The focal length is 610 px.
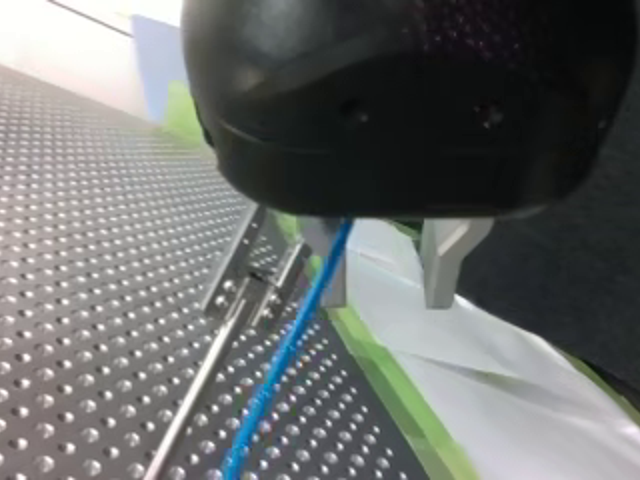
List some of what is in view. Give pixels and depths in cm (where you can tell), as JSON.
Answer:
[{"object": "thin upright post", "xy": [213, 355], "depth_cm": 24.0}, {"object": "blue cable", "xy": [287, 351]}]

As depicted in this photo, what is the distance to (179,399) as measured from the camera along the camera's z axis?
0.342 m

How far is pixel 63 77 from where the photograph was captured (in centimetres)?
109.0

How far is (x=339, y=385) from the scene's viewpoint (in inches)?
17.26

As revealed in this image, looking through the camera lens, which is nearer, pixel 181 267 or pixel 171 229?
pixel 181 267

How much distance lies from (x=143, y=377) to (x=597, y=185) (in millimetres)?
637

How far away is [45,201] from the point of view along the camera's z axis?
484 millimetres

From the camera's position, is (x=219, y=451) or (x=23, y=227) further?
(x=23, y=227)

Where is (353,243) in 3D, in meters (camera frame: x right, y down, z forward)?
(0.044, 0.004, 0.802)

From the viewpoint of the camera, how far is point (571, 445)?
554mm

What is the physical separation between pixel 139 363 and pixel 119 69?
2.749ft

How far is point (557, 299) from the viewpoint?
0.817 meters

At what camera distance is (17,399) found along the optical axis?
28.9 centimetres

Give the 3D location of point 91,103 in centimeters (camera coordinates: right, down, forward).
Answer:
(-28.8, -17.2, 78.5)

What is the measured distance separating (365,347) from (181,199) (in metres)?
0.252

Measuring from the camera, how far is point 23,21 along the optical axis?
1091mm

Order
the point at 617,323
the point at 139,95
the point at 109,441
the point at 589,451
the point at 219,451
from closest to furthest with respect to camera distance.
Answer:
the point at 109,441
the point at 219,451
the point at 589,451
the point at 617,323
the point at 139,95

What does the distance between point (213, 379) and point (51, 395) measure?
0.349 ft
